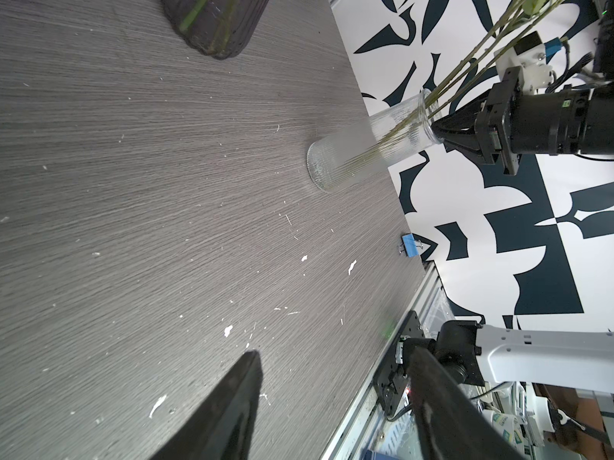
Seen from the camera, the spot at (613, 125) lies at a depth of 0.189 meters.
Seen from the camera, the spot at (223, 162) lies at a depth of 0.323 meters.
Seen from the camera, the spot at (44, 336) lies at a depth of 0.201 meters.
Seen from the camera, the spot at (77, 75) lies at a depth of 0.243 meters.
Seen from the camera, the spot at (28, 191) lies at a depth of 0.210 meters.
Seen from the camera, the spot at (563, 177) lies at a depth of 0.475 meters.
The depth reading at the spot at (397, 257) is 0.573 meters.
